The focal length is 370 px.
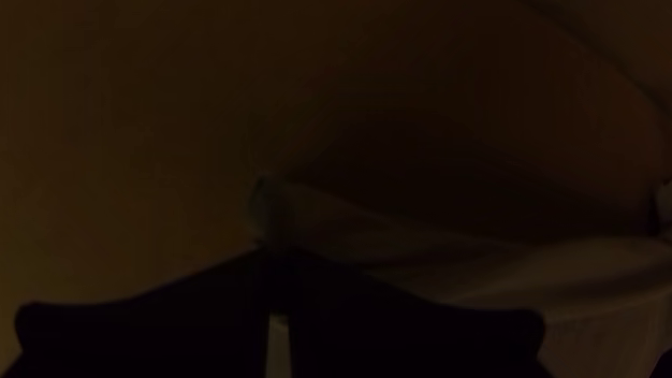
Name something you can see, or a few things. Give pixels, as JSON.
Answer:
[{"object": "shirt", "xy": [581, 276]}]

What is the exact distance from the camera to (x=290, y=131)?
0.607ft

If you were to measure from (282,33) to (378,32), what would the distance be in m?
0.06

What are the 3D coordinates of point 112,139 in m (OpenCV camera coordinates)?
(-0.106, -0.023, 0.154)

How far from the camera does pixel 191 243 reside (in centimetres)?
16.0

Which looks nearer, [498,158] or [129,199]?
[129,199]

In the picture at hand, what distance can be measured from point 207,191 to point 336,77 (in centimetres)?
9.3

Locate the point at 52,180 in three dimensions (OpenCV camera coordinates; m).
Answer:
(-0.134, -0.001, 0.140)

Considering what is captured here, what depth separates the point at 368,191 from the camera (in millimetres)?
193

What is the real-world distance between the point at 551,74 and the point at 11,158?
0.39m

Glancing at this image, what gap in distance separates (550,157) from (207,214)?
0.24 m

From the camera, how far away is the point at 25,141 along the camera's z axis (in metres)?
0.14

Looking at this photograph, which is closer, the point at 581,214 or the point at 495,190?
the point at 495,190

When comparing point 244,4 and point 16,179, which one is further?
point 244,4

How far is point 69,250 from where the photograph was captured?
0.14 m

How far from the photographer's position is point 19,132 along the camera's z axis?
0.445 ft

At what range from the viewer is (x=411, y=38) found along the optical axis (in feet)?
0.73

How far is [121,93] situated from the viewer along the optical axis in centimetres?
15.8
